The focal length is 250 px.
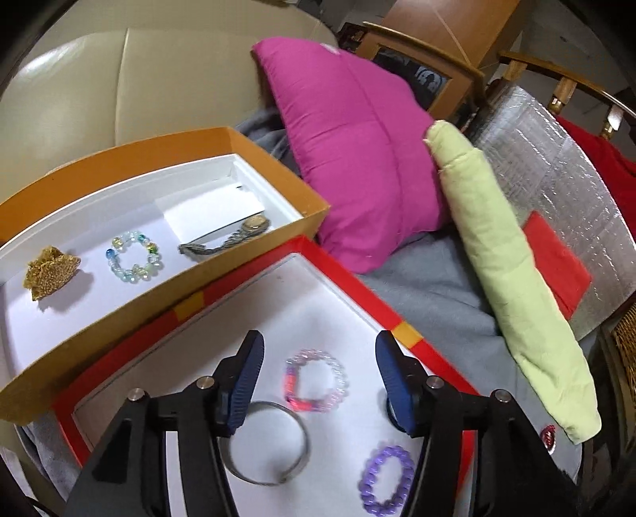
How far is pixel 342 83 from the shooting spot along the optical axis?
250mm

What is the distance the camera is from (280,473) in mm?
119

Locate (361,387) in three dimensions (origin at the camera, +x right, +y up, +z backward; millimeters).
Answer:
(37, -94, -184)

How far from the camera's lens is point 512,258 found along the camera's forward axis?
28.5 centimetres

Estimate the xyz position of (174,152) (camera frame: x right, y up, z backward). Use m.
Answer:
(-0.170, 0.143, -0.228)

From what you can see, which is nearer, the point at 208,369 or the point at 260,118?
the point at 208,369

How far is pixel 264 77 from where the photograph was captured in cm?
30.7

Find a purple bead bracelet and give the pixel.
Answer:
(386,481)

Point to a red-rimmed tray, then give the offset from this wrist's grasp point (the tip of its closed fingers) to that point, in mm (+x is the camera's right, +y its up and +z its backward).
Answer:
[347, 277], offset (28, 30, -93)

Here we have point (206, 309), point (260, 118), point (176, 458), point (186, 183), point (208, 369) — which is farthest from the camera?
point (260, 118)

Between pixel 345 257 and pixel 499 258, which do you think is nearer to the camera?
pixel 345 257

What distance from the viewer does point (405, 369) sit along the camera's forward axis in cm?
8.4

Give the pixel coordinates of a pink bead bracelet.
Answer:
(316, 380)

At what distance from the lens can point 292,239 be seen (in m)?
0.222

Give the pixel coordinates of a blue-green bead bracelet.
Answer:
[135,257]

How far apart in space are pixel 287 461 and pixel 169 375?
0.099 metres

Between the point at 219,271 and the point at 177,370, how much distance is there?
7.8 centimetres

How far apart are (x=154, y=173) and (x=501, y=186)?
101.3 cm

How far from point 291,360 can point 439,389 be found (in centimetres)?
12.9

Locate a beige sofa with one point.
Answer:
(119, 88)

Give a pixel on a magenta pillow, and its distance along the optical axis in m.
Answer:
(358,151), 0.256 m

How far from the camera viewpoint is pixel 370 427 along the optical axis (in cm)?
16.2

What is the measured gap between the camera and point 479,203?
0.278 metres
